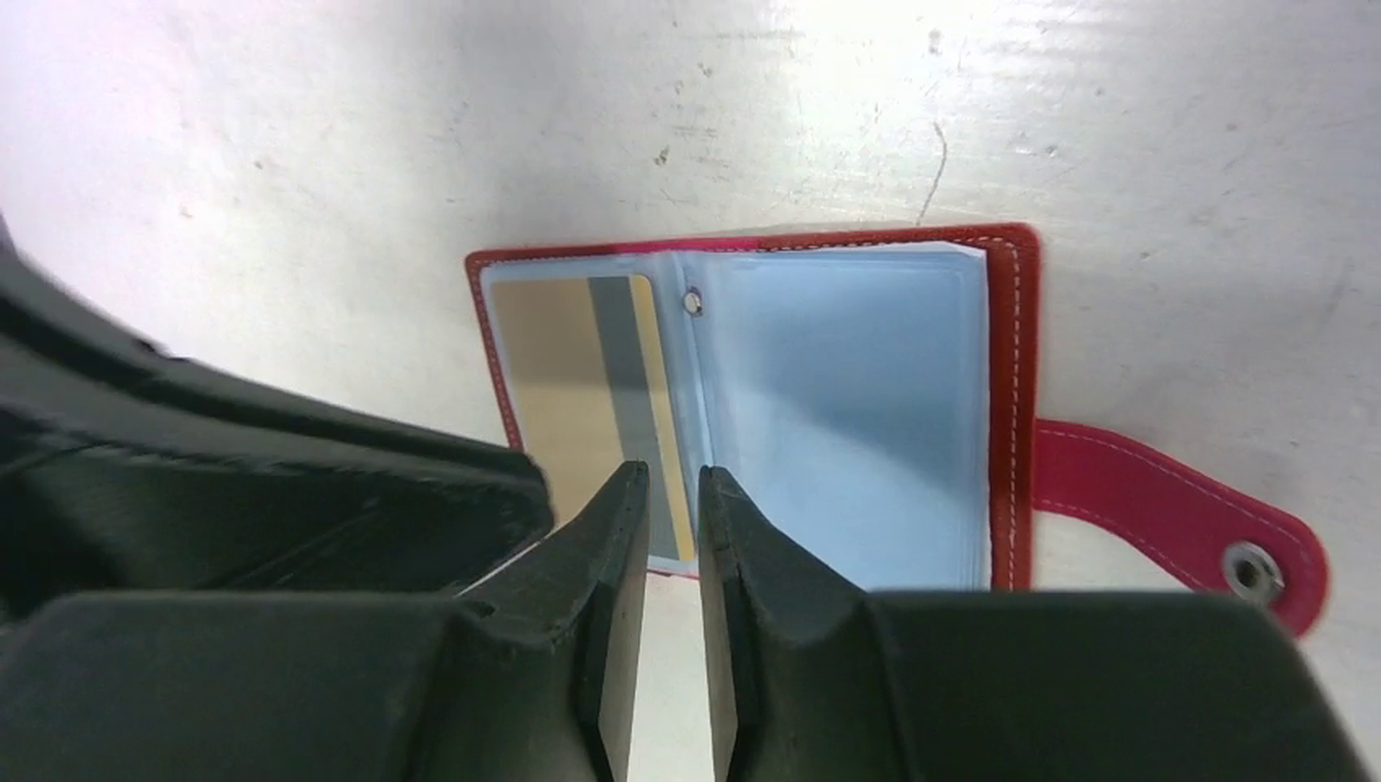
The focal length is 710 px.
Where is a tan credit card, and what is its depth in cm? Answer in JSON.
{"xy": [572, 325], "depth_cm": 19.6}
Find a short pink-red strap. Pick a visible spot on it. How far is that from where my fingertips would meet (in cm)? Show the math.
Where the fingertips would meet: pixel (670, 476), depth ≈ 14.9 cm
Short pink-red strap: pixel (1109, 481), depth ≈ 14.1 cm
Ahead = object depth - fingertip depth = 14.1 - 14.9 = -0.8 cm
Right of the fingertips ≈ 8.8 cm
Down from the fingertips ≈ 0.0 cm
Distance = sqrt(ahead^2 + right^2 + down^2) = sqrt((-0.8)^2 + 8.8^2 + 0.0^2) = 8.8 cm
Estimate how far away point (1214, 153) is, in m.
0.117
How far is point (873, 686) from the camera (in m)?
0.033
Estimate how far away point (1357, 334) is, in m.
0.116
